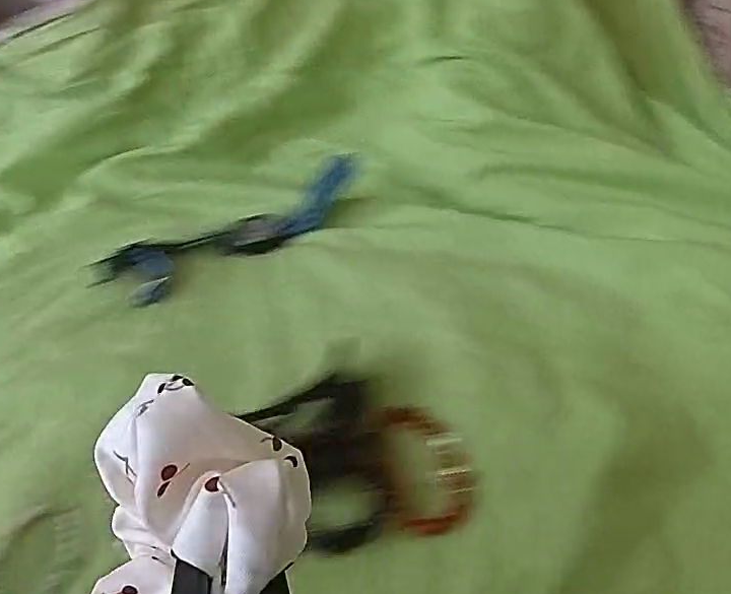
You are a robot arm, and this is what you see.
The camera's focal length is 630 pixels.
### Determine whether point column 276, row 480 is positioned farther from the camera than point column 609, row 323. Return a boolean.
False

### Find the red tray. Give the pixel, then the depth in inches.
Not in this picture

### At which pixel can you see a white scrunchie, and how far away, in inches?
column 201, row 476, 4.4 inches

